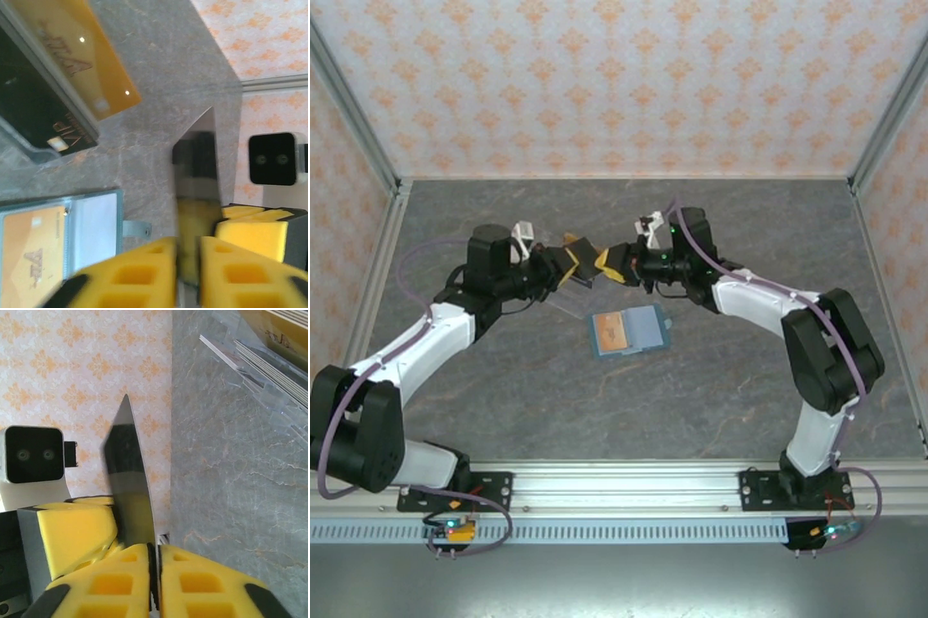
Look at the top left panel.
TCP correction for the orange card at x=31, y=263: left by 13.5 cm, down by 10.7 cm
the orange card at x=31, y=263 camera range: 21.6 cm
distance, fingertips to the dark card at x=198, y=161: 3.3 cm
